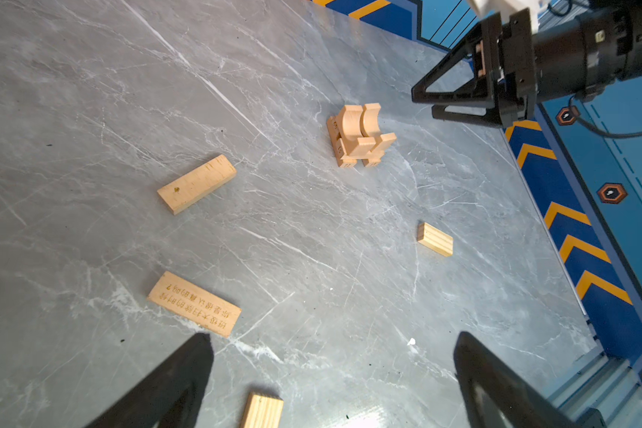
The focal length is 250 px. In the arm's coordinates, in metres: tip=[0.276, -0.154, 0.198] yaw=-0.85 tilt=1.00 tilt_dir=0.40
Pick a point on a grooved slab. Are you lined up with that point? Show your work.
Grooved slab: at (261, 412)
Going straight down, the gripper lands at: (245, 340)
Offset right in the image ≈ 0.018 m
Offset up in the image ≈ -0.052 m
Image right, in the arm's axes = (cos(yaw), sin(yaw)) = (cos(-0.85), sin(-0.85)) = (0.660, -0.751)
Image up, in the arm's axes = (-sin(yaw), cos(yaw)) = (0.751, 0.660)
Move = offset right × image right + offset up × image up = 0.018 × (0.660, -0.751) + (-0.052) × (0.751, 0.660) = (-0.027, -0.048) m
Goal = tip + move = (0.276, -0.154) + (-0.027, -0.048) = (0.249, -0.202) m
Distance to move = √((-0.027)² + (-0.048)²) = 0.055 m
Lined up (within 0.02 m)? 0.055 ≥ 0.02, so no
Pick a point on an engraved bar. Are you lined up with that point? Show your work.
Engraved bar: at (194, 304)
Going straight down, the gripper lands at: (245, 340)
Offset right in the image ≈ -0.050 m
Offset up in the image ≈ 0.028 m
Image right, in the arm's axes = (cos(yaw), sin(yaw)) = (cos(-0.85), sin(-0.85)) = (0.660, -0.751)
Image up, in the arm's axes = (-sin(yaw), cos(yaw)) = (0.751, 0.660)
Move = offset right × image right + offset up × image up = -0.050 × (0.660, -0.751) + 0.028 × (0.751, 0.660) = (-0.012, 0.056) m
Goal = tip + move = (0.276, -0.154) + (-0.012, 0.056) = (0.264, -0.098) m
Distance to move = √((-0.012)² + 0.056²) = 0.057 m
Lined up (within 0.02 m)? 0.057 ≥ 0.02, so no
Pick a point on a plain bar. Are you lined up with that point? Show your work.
Plain bar: at (196, 185)
Going straight down, the gripper lands at: (245, 340)
Offset right in the image ≈ -0.070 m
Offset up in the image ≈ 0.135 m
Image right, in the arm's axes = (cos(yaw), sin(yaw)) = (cos(-0.85), sin(-0.85)) = (0.660, -0.751)
Image up, in the arm's axes = (-sin(yaw), cos(yaw)) = (0.751, 0.660)
Move = offset right × image right + offset up × image up = -0.070 × (0.660, -0.751) + 0.135 × (0.751, 0.660) = (0.055, 0.142) m
Goal = tip + move = (0.276, -0.154) + (0.055, 0.142) = (0.331, -0.012) m
Distance to move = √(0.055² + 0.142²) = 0.152 m
Lined up (within 0.02 m)? 0.152 ≥ 0.02, so no
